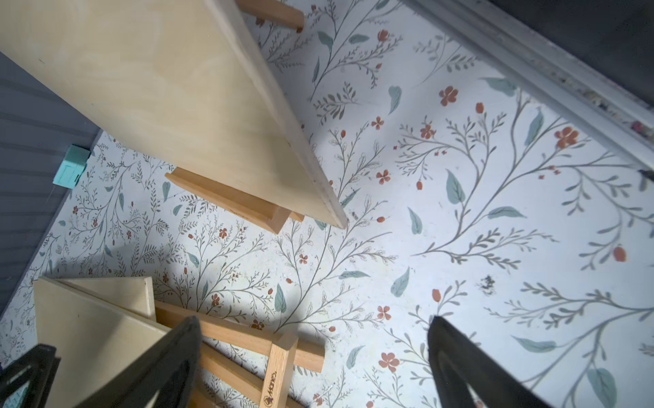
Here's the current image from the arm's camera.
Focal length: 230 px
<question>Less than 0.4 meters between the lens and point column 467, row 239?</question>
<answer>Yes.</answer>
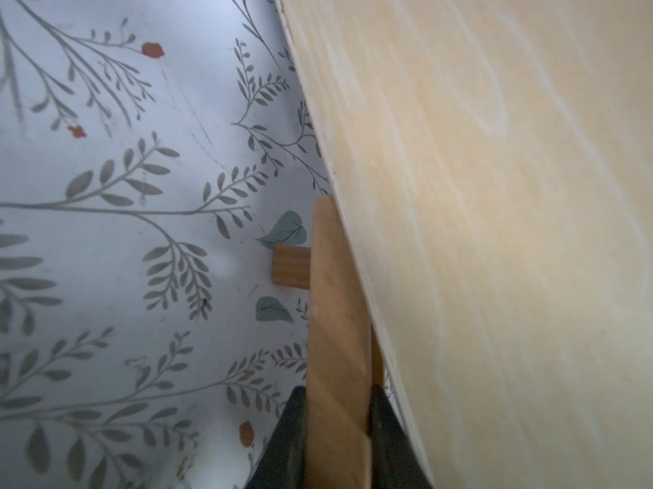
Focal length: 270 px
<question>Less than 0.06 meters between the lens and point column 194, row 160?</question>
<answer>No.</answer>
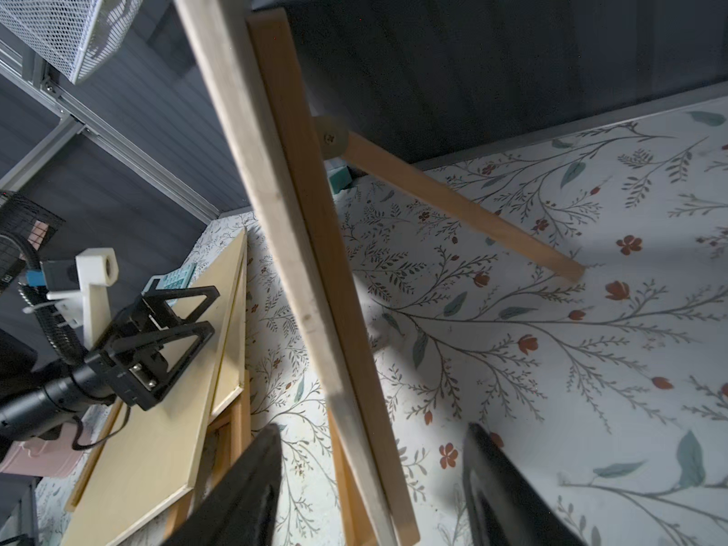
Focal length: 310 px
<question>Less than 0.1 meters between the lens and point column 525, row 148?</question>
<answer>No.</answer>
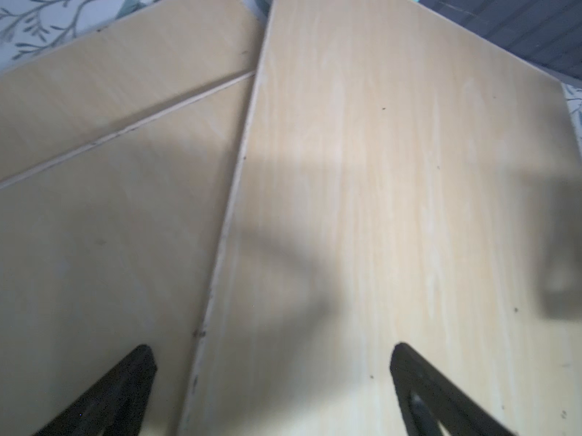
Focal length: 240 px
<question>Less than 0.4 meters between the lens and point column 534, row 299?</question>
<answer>Yes.</answer>
